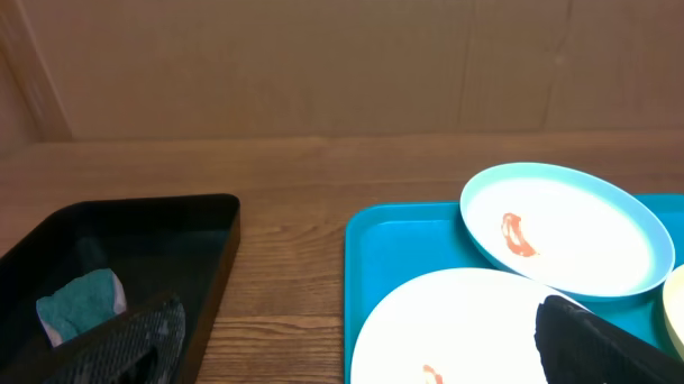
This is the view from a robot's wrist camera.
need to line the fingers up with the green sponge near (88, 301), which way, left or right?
Left
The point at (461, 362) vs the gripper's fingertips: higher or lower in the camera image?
Lower
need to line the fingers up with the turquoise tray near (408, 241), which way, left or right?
Right
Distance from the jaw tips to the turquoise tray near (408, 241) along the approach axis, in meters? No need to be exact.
Approx. 0.24 m
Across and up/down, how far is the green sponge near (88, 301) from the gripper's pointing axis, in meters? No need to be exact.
Left: 0.21 m, down: 0.13 m
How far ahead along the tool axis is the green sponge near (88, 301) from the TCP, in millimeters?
Approx. 140 mm
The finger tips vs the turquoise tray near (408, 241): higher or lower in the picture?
Lower
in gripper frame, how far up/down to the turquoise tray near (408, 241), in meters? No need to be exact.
Down: 0.15 m
